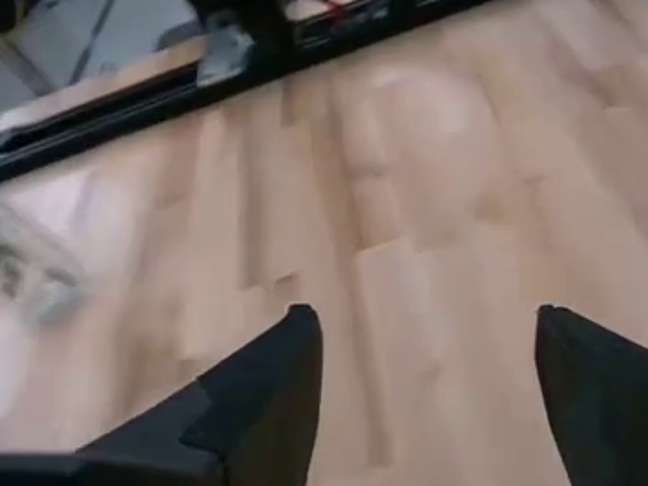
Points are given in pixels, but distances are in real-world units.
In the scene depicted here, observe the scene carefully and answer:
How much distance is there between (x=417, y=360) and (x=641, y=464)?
280 millimetres

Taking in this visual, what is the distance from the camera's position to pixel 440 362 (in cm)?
34.0

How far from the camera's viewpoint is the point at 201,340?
42.0 cm

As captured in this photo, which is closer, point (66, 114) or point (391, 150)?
point (391, 150)

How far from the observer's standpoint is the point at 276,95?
0.607 metres

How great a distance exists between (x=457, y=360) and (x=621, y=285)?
0.342 ft

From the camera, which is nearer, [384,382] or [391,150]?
[384,382]

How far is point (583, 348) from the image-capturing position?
3.27 inches

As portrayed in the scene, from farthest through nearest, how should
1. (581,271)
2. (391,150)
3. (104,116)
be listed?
(104,116) > (391,150) > (581,271)

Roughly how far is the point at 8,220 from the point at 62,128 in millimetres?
269

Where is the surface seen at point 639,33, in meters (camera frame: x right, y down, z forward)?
(0.265, -0.176, 0.467)

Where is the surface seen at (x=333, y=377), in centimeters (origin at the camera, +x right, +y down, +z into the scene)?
(0.6, 8.1, 36.1)

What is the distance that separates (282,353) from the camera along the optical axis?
0.085 metres

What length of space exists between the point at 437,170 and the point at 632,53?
0.625 feet

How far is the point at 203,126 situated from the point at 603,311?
0.437 meters

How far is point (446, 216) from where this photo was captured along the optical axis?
41.2 cm

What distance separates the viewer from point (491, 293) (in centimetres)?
35.6

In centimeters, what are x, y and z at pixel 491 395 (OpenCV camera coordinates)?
(9.1, 8.2, 31.5)

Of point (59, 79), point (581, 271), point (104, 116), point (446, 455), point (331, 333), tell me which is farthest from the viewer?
point (59, 79)

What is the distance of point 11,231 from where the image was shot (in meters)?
0.461

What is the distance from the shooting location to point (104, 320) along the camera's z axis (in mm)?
472

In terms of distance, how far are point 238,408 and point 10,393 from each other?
0.454 metres

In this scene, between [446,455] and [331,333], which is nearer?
[446,455]
